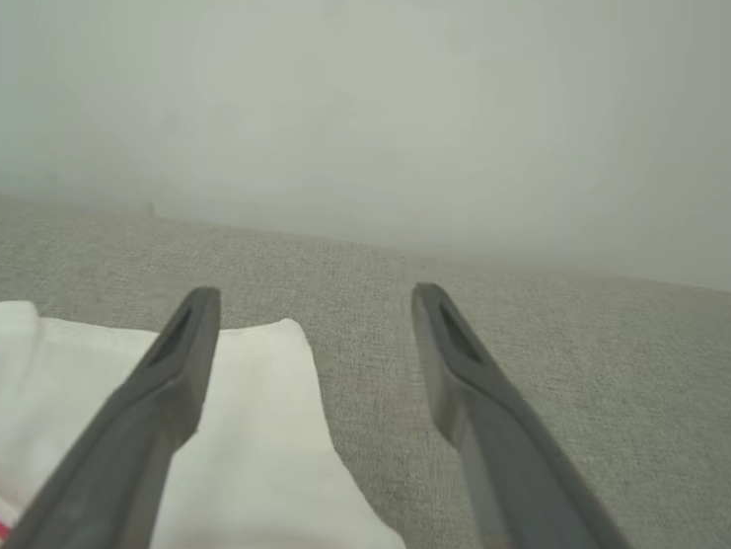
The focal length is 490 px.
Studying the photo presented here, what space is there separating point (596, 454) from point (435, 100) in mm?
277

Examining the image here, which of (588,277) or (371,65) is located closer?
(588,277)

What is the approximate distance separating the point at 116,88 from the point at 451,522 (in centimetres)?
39.2

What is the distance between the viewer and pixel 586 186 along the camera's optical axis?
0.41m

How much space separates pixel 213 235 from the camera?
283 millimetres

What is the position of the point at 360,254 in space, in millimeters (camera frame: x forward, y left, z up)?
(286, 3, 12)

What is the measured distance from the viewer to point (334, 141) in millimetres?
393

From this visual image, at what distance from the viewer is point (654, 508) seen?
0.557ft

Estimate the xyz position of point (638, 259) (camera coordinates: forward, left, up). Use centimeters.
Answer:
(44.0, -24.3, 1.3)

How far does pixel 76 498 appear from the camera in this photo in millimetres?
59

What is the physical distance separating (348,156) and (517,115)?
0.438ft

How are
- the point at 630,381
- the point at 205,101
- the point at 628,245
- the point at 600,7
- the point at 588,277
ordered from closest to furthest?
the point at 630,381, the point at 588,277, the point at 600,7, the point at 205,101, the point at 628,245

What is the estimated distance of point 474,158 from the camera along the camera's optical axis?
0.40m

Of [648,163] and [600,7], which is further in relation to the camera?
[648,163]

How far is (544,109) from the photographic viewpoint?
372mm

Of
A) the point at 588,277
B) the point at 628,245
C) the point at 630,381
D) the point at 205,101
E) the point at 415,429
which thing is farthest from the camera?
the point at 628,245

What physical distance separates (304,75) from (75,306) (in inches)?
9.54

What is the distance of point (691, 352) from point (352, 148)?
0.885ft

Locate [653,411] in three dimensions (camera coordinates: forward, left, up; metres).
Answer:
(0.207, -0.122, -0.058)

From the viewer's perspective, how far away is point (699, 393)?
22.2 centimetres

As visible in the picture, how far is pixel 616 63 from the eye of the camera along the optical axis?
0.35 meters

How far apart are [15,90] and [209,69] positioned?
0.561 ft
